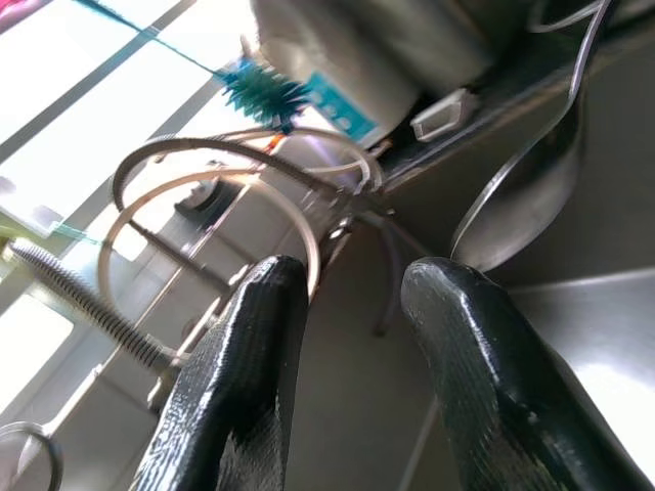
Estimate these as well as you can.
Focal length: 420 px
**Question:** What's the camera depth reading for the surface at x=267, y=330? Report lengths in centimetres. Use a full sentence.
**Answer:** From the viewpoint of this photo, the surface at x=267, y=330 is 6.7cm away.

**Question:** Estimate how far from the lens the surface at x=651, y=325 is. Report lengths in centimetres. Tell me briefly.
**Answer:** The depth of the surface at x=651, y=325 is 38.6cm.

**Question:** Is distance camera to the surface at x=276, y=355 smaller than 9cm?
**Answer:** Yes.

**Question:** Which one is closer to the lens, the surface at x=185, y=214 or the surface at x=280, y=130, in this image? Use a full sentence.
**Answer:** Looking at the surface at x=185, y=214 and the surface at x=280, y=130, what sits nearer the lens is the surface at x=280, y=130.

